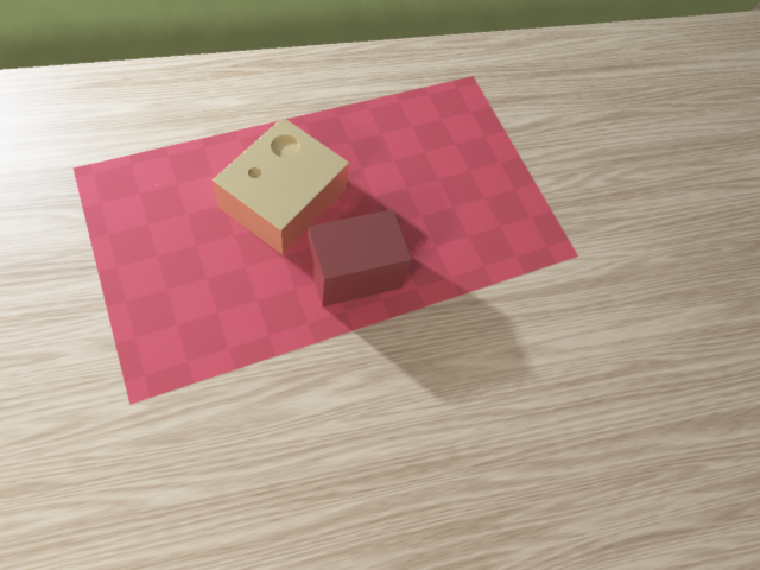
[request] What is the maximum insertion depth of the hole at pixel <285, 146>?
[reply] 0.5 centimeters
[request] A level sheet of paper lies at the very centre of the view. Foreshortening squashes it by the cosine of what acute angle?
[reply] 27°
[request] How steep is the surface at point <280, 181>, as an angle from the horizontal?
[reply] 0°
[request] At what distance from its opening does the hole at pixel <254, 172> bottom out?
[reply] 0.4 centimeters
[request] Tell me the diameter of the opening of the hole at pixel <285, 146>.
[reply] 2.5 centimeters
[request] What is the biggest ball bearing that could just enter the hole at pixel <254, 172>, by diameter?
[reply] 1.1 centimeters
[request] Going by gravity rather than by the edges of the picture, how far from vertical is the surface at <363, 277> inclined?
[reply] 0°
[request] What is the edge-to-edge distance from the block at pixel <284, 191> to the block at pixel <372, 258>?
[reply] 1.9 centimeters
